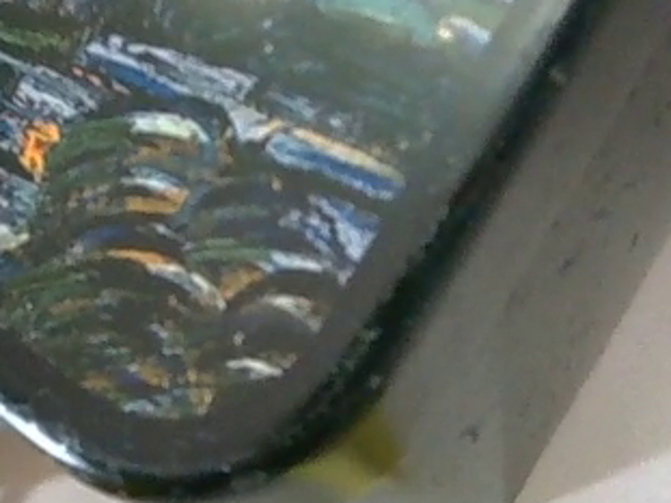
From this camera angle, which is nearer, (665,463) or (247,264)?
(247,264)

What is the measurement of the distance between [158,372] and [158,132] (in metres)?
0.018

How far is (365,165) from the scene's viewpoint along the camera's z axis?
0.058 m

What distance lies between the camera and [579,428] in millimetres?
121

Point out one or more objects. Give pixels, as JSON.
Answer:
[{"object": "starry-night box", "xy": [158, 76]}]

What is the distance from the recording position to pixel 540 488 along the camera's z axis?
119 mm

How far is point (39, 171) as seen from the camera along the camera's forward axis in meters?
0.064

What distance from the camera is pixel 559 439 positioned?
0.396ft

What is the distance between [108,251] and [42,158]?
0.033ft

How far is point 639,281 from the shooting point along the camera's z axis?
0.123m

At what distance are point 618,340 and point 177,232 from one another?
0.267ft

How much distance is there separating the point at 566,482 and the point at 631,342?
0.021 meters

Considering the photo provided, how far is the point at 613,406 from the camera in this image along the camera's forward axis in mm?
120

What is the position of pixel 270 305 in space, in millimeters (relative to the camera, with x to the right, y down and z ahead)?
(-4, 4, 57)

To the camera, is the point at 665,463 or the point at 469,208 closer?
the point at 469,208

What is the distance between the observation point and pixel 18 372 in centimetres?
6.0

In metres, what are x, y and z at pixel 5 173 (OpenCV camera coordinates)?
(-0.026, -0.006, 0.065)
